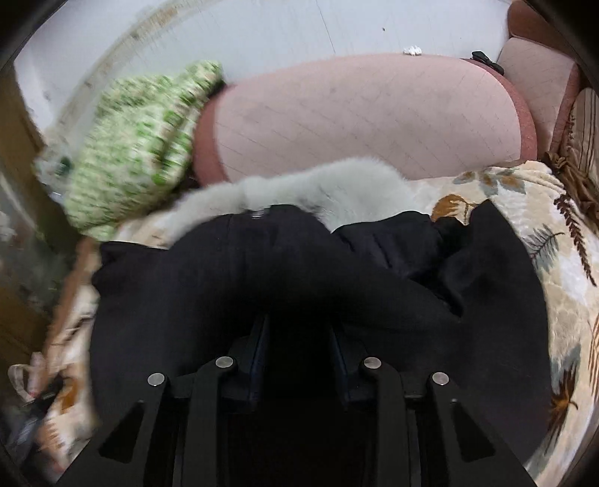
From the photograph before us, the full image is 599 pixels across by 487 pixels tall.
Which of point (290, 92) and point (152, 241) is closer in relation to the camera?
point (290, 92)

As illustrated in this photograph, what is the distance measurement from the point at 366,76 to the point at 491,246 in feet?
1.15

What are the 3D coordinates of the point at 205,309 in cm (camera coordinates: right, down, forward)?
(-4.7, 2.7, 11.2)

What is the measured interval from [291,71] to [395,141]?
255 millimetres

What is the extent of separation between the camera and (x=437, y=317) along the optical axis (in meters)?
0.12

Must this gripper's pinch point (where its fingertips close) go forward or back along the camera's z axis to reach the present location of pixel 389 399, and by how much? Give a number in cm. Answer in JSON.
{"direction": "back", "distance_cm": 7.5}

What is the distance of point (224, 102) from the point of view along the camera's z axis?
37.9cm

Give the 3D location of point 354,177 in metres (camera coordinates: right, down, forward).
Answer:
(0.060, -0.083, 0.220)

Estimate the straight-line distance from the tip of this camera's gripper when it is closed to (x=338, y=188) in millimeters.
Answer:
149

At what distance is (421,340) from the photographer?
0.363ft

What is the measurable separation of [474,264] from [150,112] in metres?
0.54

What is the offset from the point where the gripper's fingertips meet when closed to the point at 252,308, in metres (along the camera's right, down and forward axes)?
(-0.023, -0.011, -0.014)

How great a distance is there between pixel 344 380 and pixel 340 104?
0.39 metres

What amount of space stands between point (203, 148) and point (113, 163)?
0.19 meters

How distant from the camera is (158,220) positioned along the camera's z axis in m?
0.44

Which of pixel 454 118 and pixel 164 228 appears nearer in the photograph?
pixel 454 118

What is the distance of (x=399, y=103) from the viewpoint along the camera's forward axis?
290 millimetres

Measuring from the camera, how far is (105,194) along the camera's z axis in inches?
14.33

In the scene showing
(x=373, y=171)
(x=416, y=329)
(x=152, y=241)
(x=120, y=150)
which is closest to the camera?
(x=416, y=329)

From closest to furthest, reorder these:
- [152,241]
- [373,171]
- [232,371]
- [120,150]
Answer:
[232,371], [373,171], [120,150], [152,241]

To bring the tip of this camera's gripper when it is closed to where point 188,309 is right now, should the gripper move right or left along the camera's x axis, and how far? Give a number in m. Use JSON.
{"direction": "left", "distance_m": 0.059}

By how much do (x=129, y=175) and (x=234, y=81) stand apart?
39.9 centimetres

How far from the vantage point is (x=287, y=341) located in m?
0.12

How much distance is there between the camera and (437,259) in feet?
0.49

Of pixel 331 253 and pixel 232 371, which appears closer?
pixel 232 371

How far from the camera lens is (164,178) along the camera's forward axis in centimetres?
34.5

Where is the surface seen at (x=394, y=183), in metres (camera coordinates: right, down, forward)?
(0.100, -0.075, 0.209)
